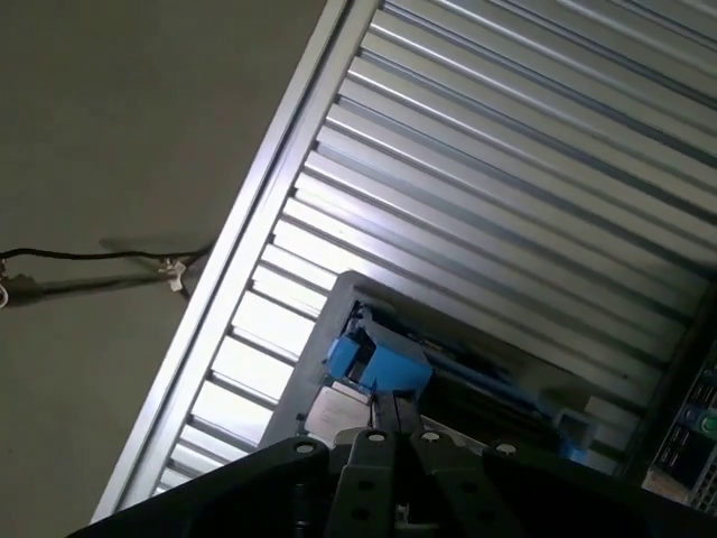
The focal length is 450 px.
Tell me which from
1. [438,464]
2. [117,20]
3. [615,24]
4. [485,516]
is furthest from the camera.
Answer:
[117,20]

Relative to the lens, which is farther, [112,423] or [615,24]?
[112,423]

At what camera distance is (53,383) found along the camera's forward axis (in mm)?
1146

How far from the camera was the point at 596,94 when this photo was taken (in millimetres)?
334

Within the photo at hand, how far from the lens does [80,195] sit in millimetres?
1118

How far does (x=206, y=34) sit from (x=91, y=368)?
899mm

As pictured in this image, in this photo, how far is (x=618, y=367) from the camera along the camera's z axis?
1.120 ft

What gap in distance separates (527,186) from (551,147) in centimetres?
3.5

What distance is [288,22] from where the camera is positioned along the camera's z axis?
42.81 inches

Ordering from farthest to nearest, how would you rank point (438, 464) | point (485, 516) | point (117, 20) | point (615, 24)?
point (117, 20) > point (615, 24) > point (438, 464) > point (485, 516)

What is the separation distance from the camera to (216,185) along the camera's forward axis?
1.103 meters

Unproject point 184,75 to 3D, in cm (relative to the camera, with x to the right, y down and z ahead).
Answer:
(-43.2, -49.8, 109.7)

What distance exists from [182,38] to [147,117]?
213 mm

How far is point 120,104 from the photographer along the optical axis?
1107 mm

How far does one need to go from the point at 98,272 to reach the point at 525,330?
112.1cm

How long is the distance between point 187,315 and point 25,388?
3.685 feet

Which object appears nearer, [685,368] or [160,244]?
[685,368]

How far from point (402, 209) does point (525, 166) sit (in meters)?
0.099

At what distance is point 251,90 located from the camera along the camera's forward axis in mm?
1093

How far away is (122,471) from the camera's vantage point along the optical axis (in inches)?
13.72

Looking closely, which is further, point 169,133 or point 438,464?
point 169,133

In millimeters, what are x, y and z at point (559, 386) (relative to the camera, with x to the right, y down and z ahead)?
(156, 85, 340)

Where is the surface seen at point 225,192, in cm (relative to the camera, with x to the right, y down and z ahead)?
(-32.8, -20.7, 110.3)
